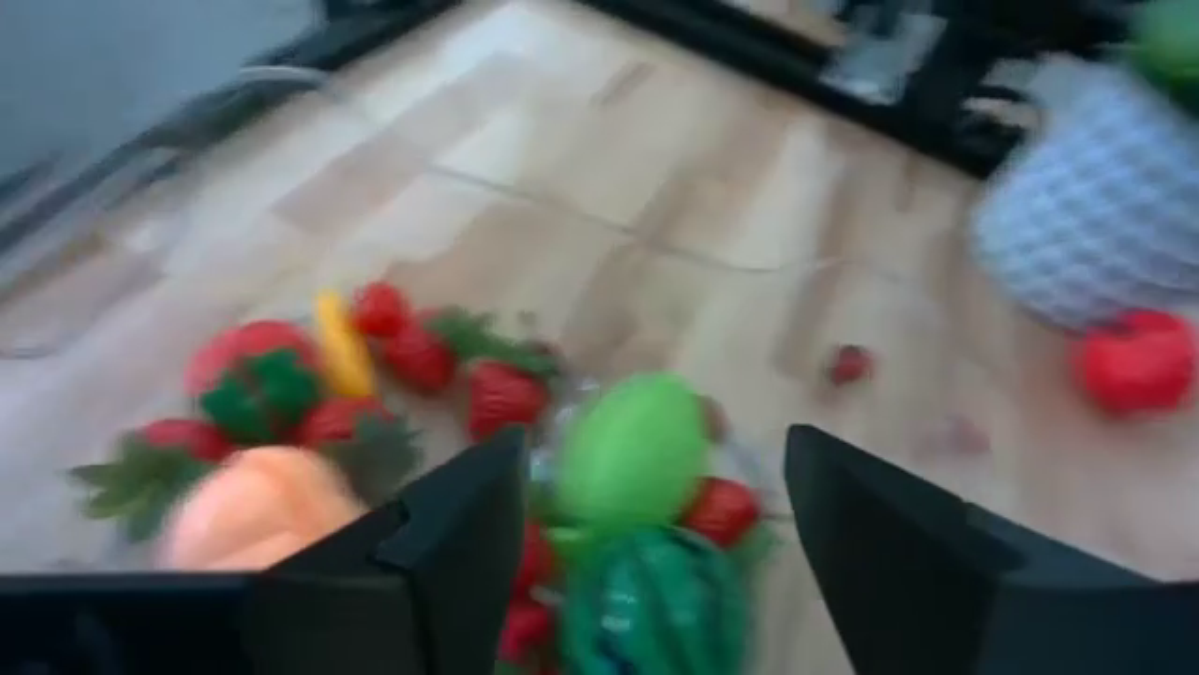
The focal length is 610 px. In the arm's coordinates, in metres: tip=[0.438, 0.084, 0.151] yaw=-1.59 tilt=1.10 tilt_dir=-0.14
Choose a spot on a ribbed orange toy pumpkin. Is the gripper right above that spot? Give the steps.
Ribbed orange toy pumpkin: at (272, 503)
Where the gripper would land: (569, 618)
Gap right in the image ≈ -0.091 m
Gap up in the image ≈ 0.025 m
Image right, in the arm's axes = (cos(yaw), sin(yaw)) = (cos(-1.59), sin(-1.59)) = (-0.019, -1.000)
Image up, in the arm's axes = (-sin(yaw), cos(yaw)) = (1.000, -0.019)
Move = gap right · image right + gap up · image up = -0.091 · (-0.019, -1.000) + 0.025 · (1.000, -0.019) = (0.027, 0.091) m
Target = tip + move = (0.438, 0.084) + (0.027, 0.091) = (0.465, 0.175) m
Length of the move = √(0.027² + 0.091²) = 0.095 m
Lined up (within 0.02 m)? 0.095 ≥ 0.02, so no
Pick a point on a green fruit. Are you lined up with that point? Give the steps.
Green fruit: at (634, 447)
Where the gripper would land: (569, 618)
Gap right in the image ≈ 0.020 m
Gap up in the image ≈ 0.059 m
Image right, in the arm's axes = (cos(yaw), sin(yaw)) = (cos(-1.59), sin(-1.59)) = (-0.019, -1.000)
Image up, in the arm's axes = (-sin(yaw), cos(yaw)) = (1.000, -0.019)
Move = gap right · image right + gap up · image up = 0.020 · (-0.019, -1.000) + 0.059 · (1.000, -0.019) = (0.059, -0.021) m
Target = tip + move = (0.438, 0.084) + (0.059, -0.021) = (0.497, 0.063) m
Length of the move = √(0.059² + (-0.021)²) = 0.063 m
Lined up (within 0.02 m)? 0.063 ≥ 0.02, so no
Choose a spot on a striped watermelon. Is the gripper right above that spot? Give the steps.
Striped watermelon: at (656, 612)
Where the gripper would land: (569, 618)
Gap right in the image ≈ 0.021 m
Gap up in the image ≈ -0.002 m
Image right, in the arm's axes = (cos(yaw), sin(yaw)) = (cos(-1.59), sin(-1.59)) = (-0.019, -1.000)
Image up, in the arm's axes = (-sin(yaw), cos(yaw)) = (1.000, -0.019)
Move = gap right · image right + gap up · image up = 0.021 · (-0.019, -1.000) + (-0.002) · (1.000, -0.019) = (-0.002, -0.021) m
Target = tip + move = (0.438, 0.084) + (-0.002, -0.021) = (0.436, 0.063) m
Length of the move = √((-0.002)² + (-0.021)²) = 0.021 m
Lined up (within 0.02 m)? 0.021 ≥ 0.02, so no
